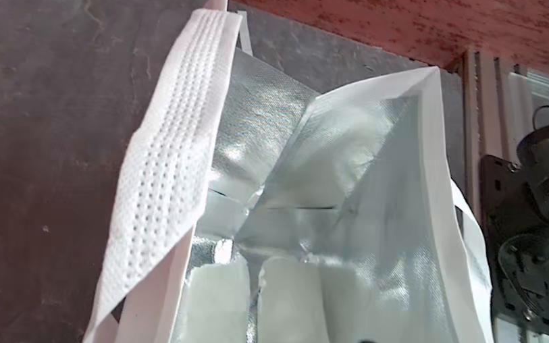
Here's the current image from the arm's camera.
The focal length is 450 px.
What's the distance to the ice pack seen at x=291, y=309 from the camera position in cm? Roughly is fine.
43

What's the distance to the spot at x=133, y=30 from the camera position in cm? Roughly is fine.
63

What's the distance to the spot at x=472, y=42 from the camera position in cm? Roughly is fine.
77

What's the distance to the spot at x=8, y=93 from the camera position in cm? Roughly is fine.
52

What's the distance to the spot at x=48, y=279 from the camera position in cm? Roughly is fine.
42

What's the distance to the spot at x=219, y=277 from the camera position in cm? Roughly is fine.
44

